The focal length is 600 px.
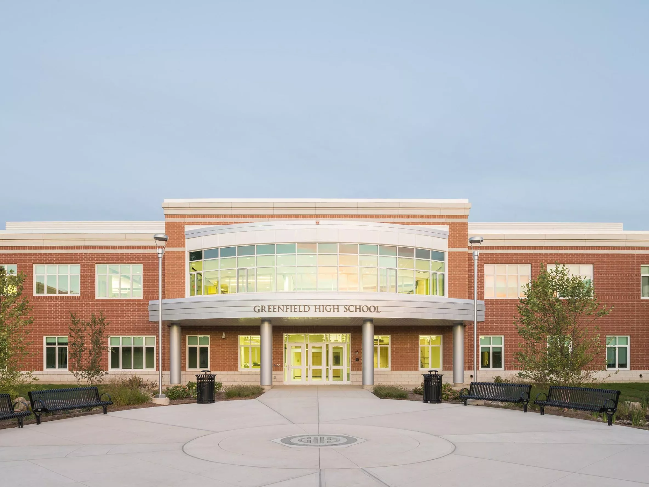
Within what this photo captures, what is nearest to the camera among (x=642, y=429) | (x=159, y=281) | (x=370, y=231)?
(x=642, y=429)

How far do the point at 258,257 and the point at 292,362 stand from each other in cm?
663

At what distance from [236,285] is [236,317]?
7.89 ft

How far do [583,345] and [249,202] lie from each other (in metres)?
19.1

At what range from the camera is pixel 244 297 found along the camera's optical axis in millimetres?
28269

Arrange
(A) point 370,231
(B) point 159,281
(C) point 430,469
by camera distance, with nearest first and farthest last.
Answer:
(C) point 430,469
(B) point 159,281
(A) point 370,231

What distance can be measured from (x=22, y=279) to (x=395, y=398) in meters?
14.2

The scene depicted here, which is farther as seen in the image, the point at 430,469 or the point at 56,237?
the point at 56,237

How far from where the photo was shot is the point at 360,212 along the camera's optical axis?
3348cm

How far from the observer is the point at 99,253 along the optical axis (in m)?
34.8

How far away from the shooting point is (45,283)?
3469 centimetres

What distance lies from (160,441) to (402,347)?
2112cm

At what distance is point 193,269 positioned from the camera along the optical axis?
3210 cm

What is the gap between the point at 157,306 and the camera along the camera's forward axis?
101 feet

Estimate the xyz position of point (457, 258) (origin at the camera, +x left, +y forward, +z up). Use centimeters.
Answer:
(-729, 3315, -81)

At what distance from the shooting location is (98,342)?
29.5 m

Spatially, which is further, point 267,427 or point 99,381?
point 99,381

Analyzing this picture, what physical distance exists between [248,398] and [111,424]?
832 centimetres

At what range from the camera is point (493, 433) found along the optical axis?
14883mm

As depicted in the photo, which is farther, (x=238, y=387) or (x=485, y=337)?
(x=485, y=337)

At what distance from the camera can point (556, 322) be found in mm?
21250

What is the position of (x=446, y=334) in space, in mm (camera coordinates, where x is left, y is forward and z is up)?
(-6794, 33521, -5041)

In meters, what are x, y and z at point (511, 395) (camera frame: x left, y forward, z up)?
(-6.15, 19.86, -4.98)
